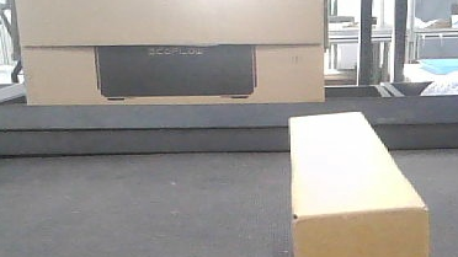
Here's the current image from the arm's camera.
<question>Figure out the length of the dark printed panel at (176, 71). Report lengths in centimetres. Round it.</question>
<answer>about 24 centimetres</answer>
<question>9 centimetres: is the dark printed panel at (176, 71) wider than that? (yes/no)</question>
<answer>no</answer>
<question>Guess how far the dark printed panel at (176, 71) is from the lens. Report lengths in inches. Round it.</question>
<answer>about 37 inches</answer>
